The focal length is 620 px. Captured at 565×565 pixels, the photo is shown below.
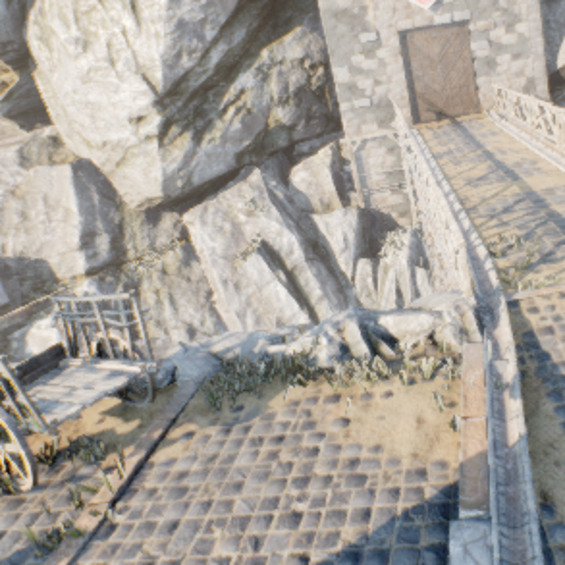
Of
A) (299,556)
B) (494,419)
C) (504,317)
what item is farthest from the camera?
(504,317)

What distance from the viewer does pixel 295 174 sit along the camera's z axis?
27959 millimetres

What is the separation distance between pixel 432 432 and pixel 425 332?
210cm

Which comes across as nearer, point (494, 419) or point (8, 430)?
point (494, 419)

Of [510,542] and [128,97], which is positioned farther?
[128,97]

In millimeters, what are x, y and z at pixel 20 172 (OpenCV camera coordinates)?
(-11377, -5141, 30156)

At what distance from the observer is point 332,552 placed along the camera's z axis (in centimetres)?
590

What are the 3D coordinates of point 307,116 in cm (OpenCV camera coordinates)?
(121, -751, 2740)

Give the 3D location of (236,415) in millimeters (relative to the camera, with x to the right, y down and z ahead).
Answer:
(-507, 1662, 8463)

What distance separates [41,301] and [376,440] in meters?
5.00

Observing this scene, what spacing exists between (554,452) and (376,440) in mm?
2013

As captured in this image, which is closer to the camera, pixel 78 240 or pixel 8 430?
pixel 8 430

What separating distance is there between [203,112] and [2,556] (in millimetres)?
21889

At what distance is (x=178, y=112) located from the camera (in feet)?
86.5

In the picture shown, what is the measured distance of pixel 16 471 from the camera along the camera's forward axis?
344 inches

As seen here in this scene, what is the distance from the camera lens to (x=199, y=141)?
87.8 ft

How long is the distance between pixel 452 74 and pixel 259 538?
2287 centimetres

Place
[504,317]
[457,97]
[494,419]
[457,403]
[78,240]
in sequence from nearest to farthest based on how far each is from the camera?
1. [494,419]
2. [457,403]
3. [504,317]
4. [457,97]
5. [78,240]

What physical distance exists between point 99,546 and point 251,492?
1.52 metres

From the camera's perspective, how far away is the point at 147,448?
8241 mm

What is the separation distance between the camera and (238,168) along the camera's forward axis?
28118 mm

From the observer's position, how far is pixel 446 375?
7.73 metres

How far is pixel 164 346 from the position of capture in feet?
34.5
